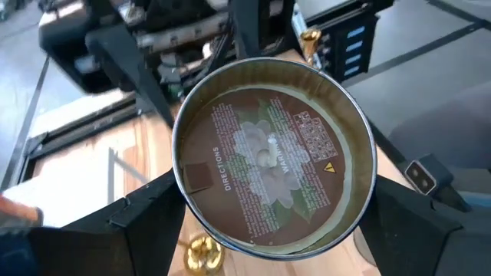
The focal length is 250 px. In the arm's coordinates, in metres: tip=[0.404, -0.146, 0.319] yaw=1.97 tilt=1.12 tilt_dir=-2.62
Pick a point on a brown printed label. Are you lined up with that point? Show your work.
Brown printed label: pixel (264, 164)
Spot straight below the gripper: (270, 183)
Error right in the image ≈ 0.000 m
Error up in the image ≈ 0.001 m
Image right, in the arm's axes = (cos(yaw), sin(yaw)) = (cos(1.97), sin(1.97)) = (-0.389, 0.921)
Image up, in the arm's axes = (-sin(yaw), cos(yaw)) = (-0.921, -0.389)
Move = error right × image right + error up × image up = 0.000 × (-0.389, 0.921) + 0.001 × (-0.921, -0.389) = (-0.001, 0.000) m
New position = tip + move = (0.404, -0.146) + (-0.001, 0.000) = (0.403, -0.146) m
Length of the move = √((-0.001)² + 0.000²) = 0.001 m
Lined up (within 0.02 m)? 0.001 < 0.02, so yes
